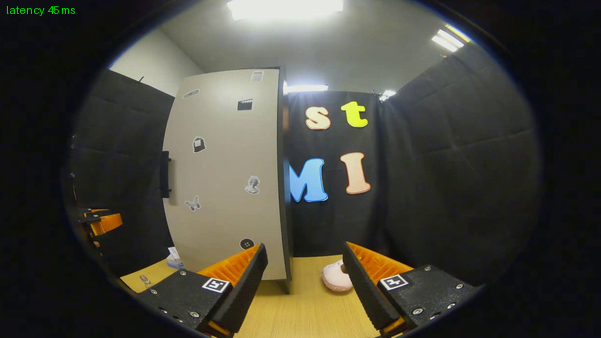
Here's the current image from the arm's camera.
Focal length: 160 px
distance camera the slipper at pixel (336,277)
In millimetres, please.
407
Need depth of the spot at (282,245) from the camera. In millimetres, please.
367
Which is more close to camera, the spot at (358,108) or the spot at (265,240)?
spot at (265,240)
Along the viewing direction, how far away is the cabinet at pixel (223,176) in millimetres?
360
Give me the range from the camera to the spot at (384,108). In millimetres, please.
1046
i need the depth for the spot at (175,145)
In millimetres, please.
347
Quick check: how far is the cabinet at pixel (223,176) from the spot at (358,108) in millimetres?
1151
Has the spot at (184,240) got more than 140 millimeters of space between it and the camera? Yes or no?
yes
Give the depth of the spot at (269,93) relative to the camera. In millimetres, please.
406
